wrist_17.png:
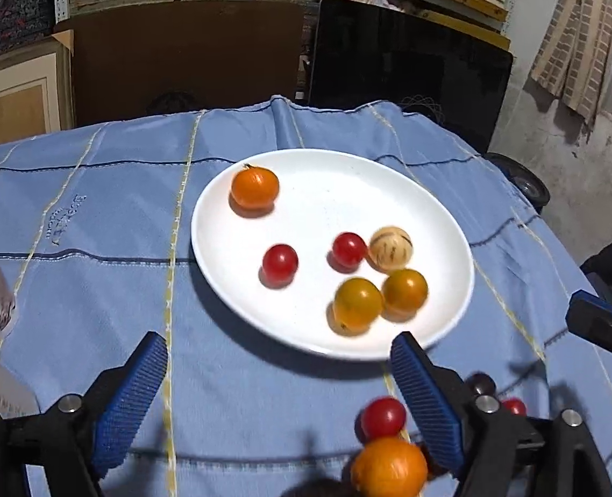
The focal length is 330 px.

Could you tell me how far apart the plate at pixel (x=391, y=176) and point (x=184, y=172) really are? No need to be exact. ~24 cm.
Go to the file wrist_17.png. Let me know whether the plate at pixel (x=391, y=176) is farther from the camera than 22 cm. Yes.
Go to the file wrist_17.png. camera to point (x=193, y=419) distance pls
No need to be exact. ~18 cm.
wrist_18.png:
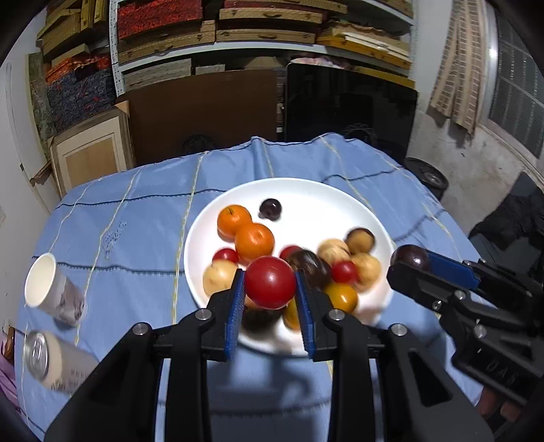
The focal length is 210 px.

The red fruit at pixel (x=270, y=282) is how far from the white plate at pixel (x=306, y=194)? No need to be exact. ~24 cm.
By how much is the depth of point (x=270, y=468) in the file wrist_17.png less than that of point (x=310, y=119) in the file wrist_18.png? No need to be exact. 87 cm.
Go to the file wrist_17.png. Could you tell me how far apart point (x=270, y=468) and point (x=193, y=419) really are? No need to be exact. ~6 cm.
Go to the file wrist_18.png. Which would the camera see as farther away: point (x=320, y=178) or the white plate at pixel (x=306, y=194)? Point (x=320, y=178).
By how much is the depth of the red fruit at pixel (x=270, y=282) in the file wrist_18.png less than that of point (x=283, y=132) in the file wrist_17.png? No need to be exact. 34 cm.
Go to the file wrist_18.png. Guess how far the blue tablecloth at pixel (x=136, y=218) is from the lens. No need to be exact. ~31 cm.
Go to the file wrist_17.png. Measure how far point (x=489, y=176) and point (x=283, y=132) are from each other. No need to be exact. ~33 cm.
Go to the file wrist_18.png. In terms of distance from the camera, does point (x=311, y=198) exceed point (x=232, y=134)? No.
